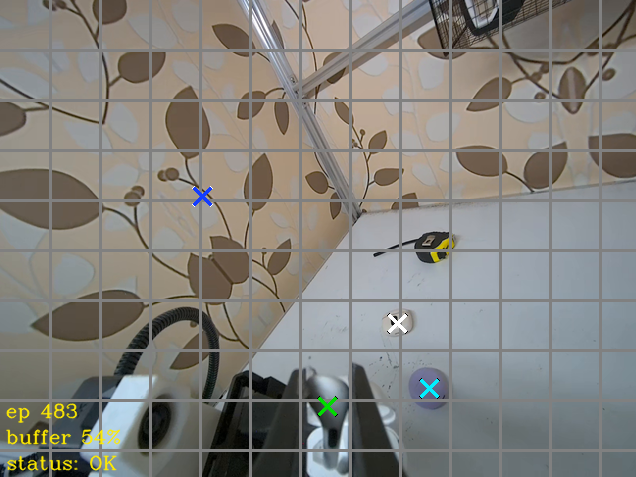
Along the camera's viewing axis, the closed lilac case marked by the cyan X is 36.5 cm out.
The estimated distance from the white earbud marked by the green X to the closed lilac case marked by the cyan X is 33.6 cm.
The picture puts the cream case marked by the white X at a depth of 46.9 cm.
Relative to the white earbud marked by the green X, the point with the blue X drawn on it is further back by 53.4 cm.
